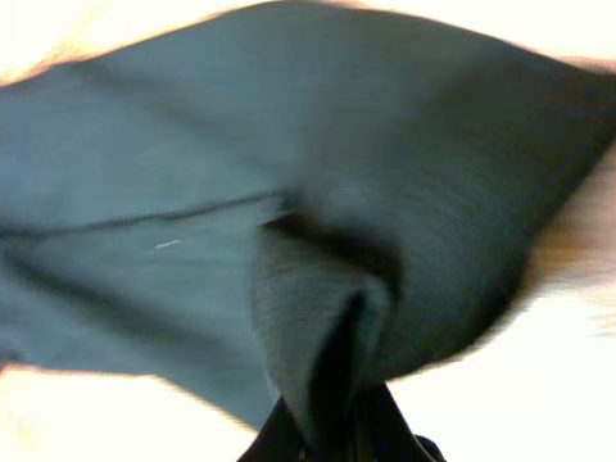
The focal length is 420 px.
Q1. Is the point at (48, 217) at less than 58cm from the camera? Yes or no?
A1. yes

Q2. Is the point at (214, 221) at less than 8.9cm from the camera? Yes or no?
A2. no

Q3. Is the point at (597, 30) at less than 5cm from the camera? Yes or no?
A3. no

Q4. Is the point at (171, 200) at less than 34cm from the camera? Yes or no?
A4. yes

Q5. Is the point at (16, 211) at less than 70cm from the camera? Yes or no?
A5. yes

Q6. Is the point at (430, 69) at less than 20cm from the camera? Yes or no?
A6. yes

